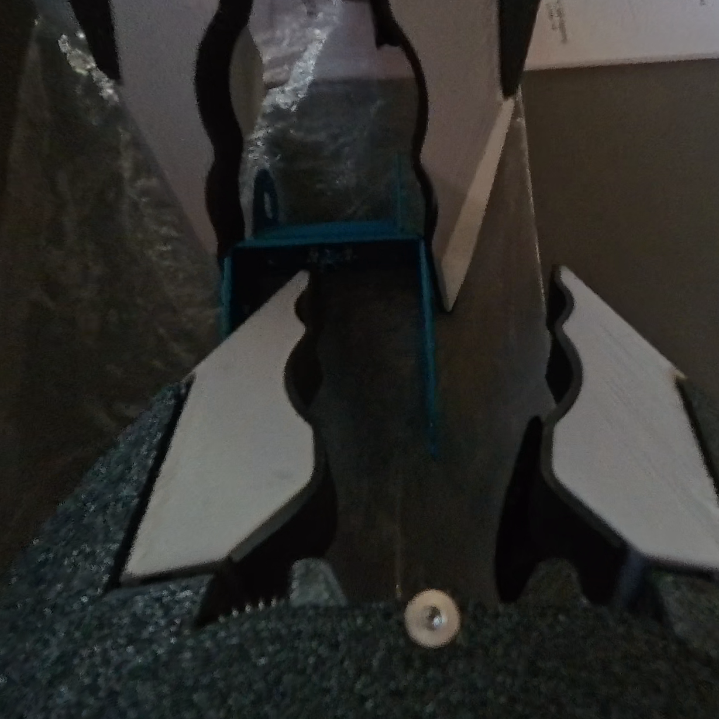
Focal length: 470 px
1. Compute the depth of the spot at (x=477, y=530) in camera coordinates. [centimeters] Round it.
~14 centimeters.
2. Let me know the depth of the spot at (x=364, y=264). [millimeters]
~158 millimeters.
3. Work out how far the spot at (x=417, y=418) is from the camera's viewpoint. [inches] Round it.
~6 inches.
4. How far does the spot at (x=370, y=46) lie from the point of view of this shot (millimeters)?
~169 millimeters.
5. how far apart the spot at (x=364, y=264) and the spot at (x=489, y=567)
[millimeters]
~102 millimeters.
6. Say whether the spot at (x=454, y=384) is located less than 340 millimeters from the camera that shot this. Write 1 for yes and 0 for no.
1
